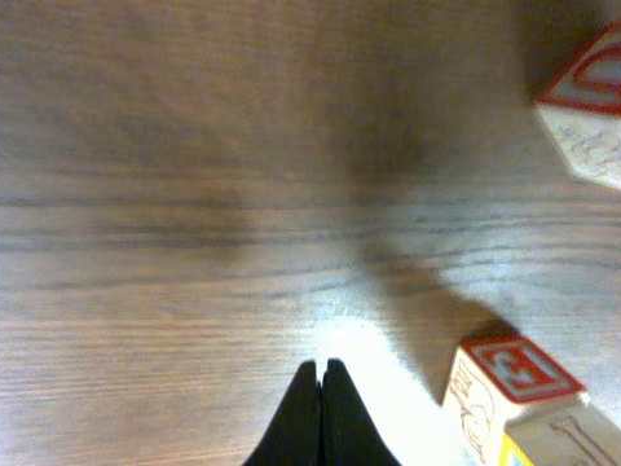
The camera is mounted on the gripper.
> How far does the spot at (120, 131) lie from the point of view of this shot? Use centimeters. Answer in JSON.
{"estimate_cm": 9.1}
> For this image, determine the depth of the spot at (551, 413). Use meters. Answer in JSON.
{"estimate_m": 0.124}
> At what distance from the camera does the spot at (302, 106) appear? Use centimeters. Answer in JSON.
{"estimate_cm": 10.0}
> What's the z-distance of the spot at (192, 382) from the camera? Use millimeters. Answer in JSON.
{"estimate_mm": 121}
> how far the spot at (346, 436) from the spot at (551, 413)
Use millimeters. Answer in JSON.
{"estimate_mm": 95}
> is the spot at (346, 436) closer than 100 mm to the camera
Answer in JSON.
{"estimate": true}
